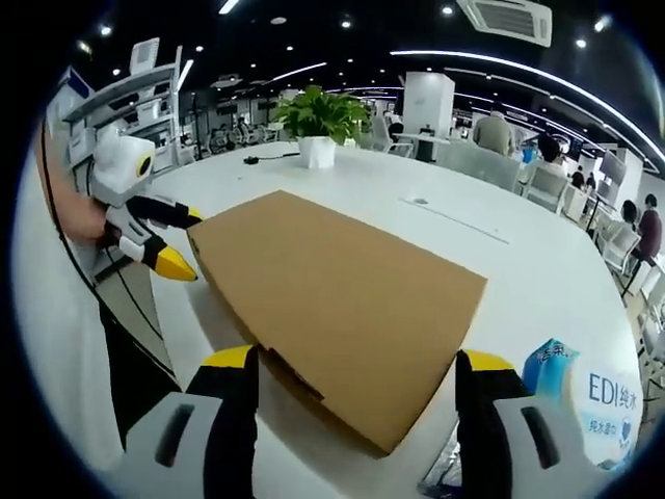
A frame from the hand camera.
In this picture, how far from the camera is the spot at <343, 274>, in centimeters? Leave out the unit.
Answer: 16
Estimate the distance from the camera to the spot at <213, 122>. Answer in centimeters. Leave out the unit.
Answer: 469
Find the distance between the spot at <341, 85> and the camera. Answer in centimeters. Leave out the unit.
Answer: 550
What distance is the spot at <466, 82> from the camera at, in centimeters? Leave out the unit.
Answer: 389
